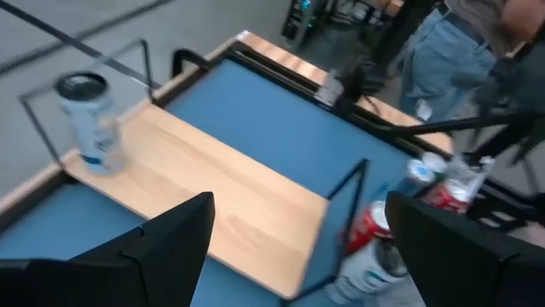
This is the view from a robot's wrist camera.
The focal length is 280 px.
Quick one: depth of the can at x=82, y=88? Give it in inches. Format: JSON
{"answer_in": 13.0}

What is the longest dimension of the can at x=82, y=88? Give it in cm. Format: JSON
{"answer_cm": 15.5}

